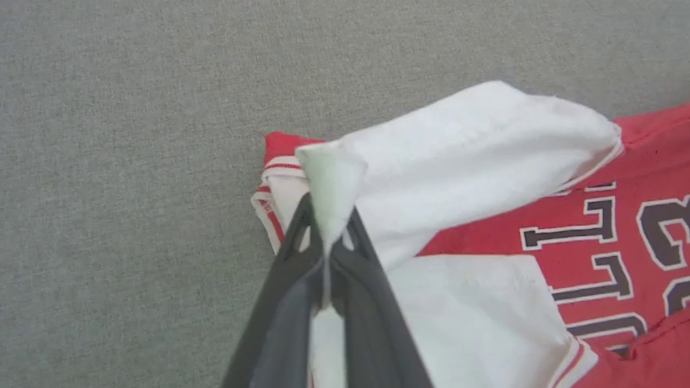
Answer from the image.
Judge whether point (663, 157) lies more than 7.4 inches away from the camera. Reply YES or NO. YES.
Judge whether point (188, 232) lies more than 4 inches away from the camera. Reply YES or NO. YES.
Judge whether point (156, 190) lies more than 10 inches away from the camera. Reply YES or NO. NO.
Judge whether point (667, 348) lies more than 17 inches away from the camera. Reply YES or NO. NO.
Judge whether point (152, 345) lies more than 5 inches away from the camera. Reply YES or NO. YES.
